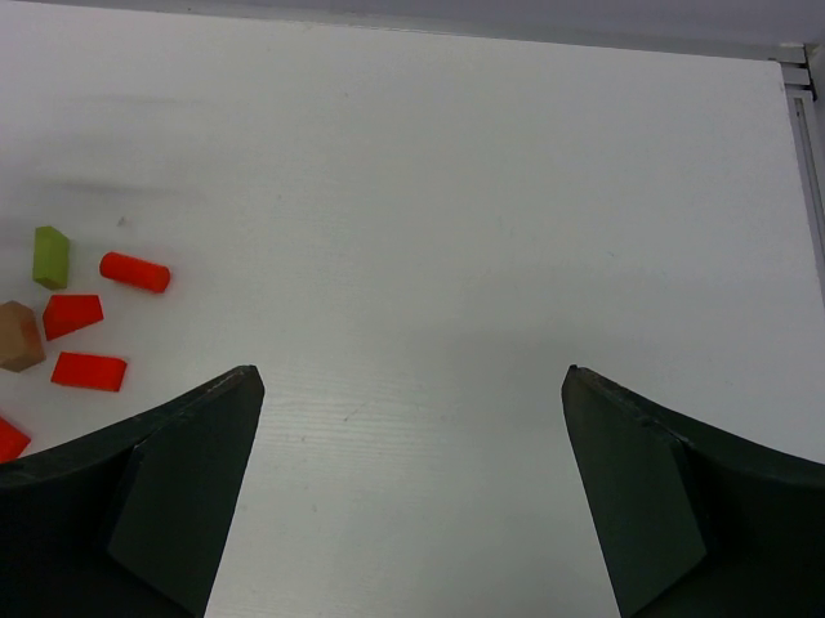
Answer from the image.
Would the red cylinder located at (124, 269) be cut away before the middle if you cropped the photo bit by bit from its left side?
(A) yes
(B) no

A

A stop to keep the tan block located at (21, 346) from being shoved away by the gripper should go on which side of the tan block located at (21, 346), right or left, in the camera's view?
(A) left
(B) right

A

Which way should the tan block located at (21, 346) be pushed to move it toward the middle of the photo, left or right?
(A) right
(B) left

A

